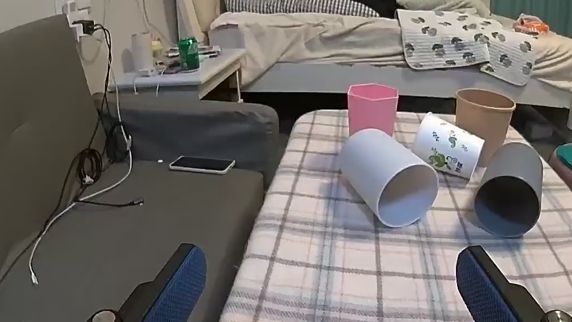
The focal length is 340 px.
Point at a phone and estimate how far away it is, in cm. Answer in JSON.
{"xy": [192, 164], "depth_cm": 82.7}
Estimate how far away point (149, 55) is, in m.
1.093
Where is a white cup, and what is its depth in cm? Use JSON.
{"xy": [446, 147], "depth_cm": 39.8}
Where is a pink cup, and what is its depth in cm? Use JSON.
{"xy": [371, 104], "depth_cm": 40.0}
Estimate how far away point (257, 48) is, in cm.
148.2
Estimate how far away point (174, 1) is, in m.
1.403
